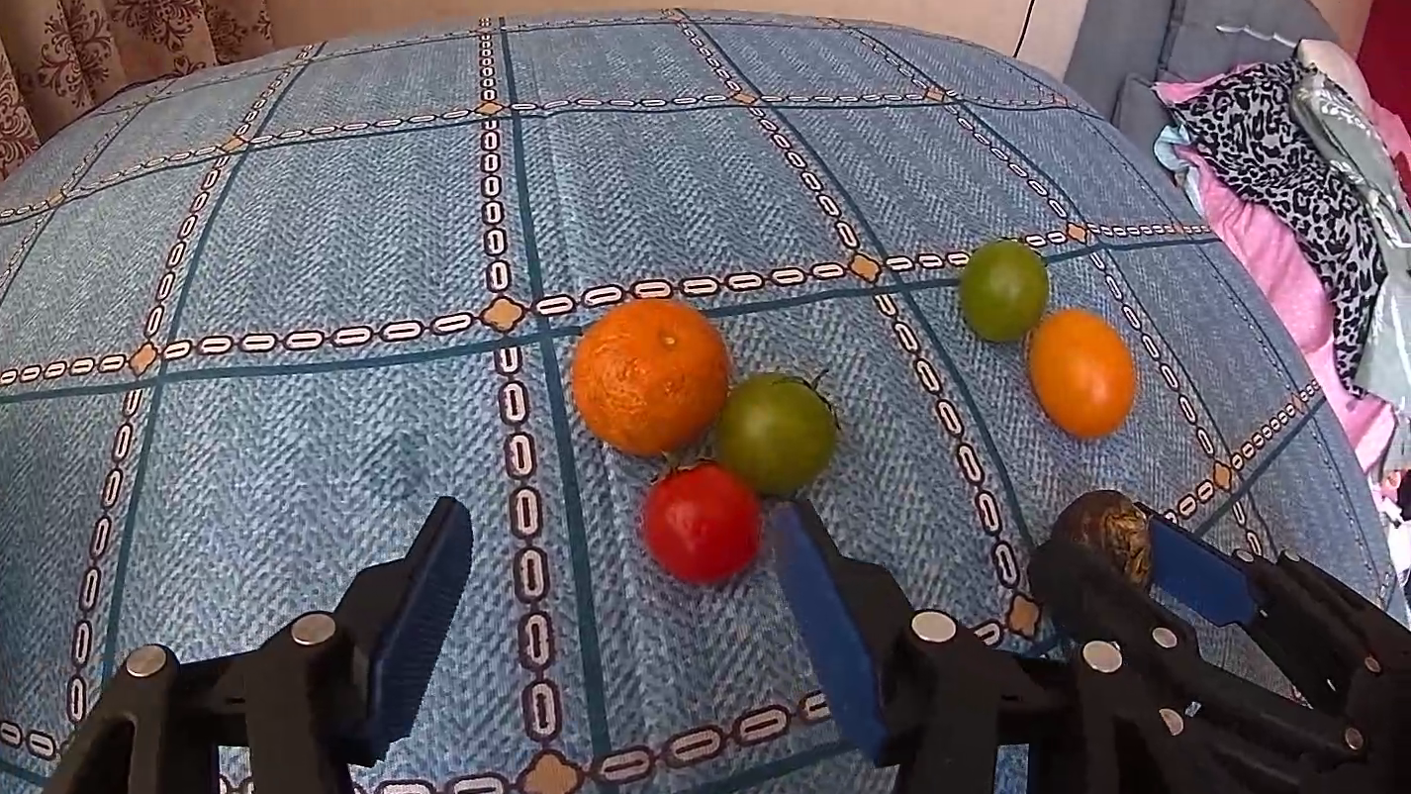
Question: Please state which is smaller in reality, the large orange at (x=650, y=374) or the red tomato at (x=700, y=518).
Answer: red tomato

Question: Measured from the camera's view, what's the offset of the large orange at (x=650, y=374) from the green tomato at (x=776, y=433) in left/right, up/down and forward/back? (in mm) Positive means left and up and forward.
Answer: [+29, +14, +1]

Question: Relative to the red tomato at (x=700, y=518), how far left/right, up/down and forward/back is the large orange at (x=650, y=374), using the camera's directions? (in mm) Use signs: + is left and up and forward.
Answer: [+10, +30, +13]

